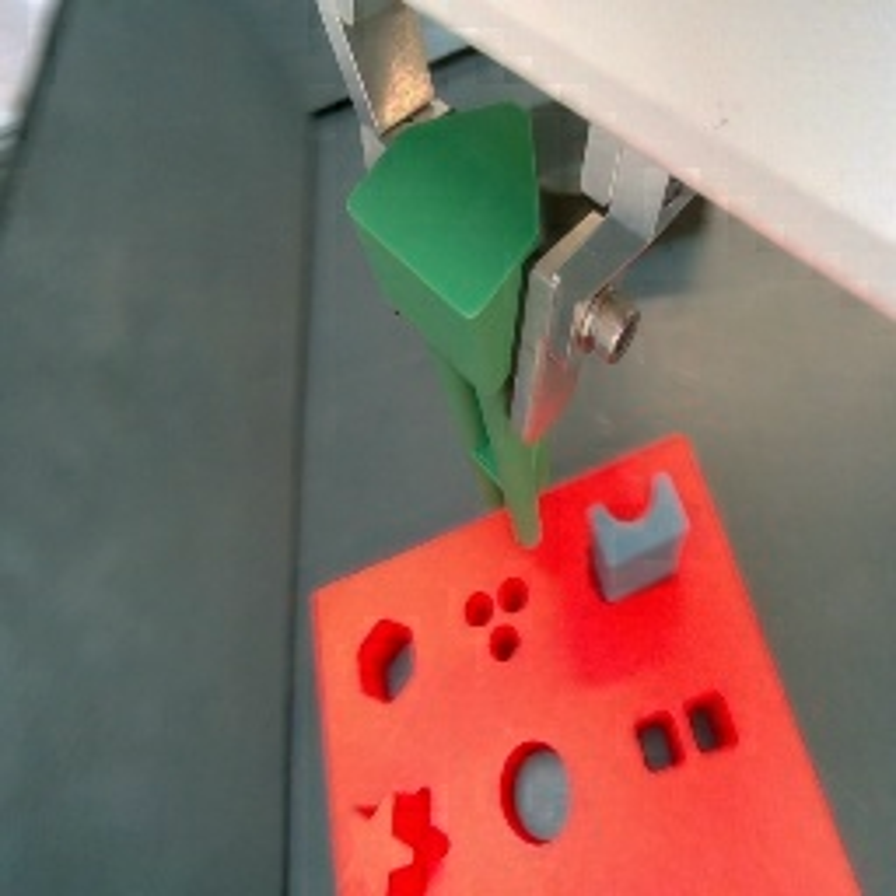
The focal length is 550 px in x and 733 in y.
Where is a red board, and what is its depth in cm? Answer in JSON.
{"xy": [516, 652], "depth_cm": 31.5}
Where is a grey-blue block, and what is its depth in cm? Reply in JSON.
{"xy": [635, 554], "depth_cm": 24.7}
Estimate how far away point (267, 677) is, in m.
0.36
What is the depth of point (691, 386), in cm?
36.9
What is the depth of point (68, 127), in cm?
40.5
